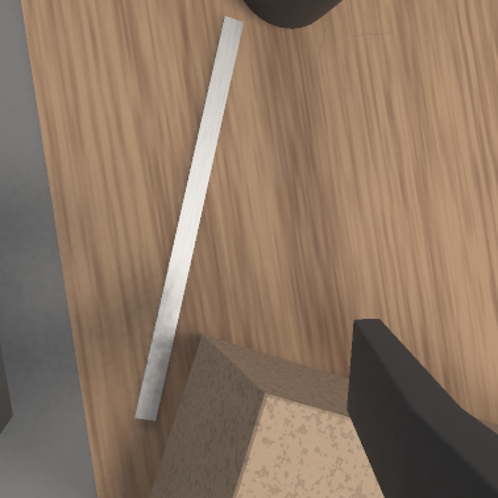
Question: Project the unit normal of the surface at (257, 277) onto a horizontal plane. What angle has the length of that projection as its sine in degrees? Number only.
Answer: 0

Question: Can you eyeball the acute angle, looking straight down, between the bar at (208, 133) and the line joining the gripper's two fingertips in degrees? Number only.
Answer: 77

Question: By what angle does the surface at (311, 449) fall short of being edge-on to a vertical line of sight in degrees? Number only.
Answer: 90

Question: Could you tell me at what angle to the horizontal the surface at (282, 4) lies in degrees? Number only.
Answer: 83

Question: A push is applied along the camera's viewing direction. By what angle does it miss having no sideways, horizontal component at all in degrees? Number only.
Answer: 16

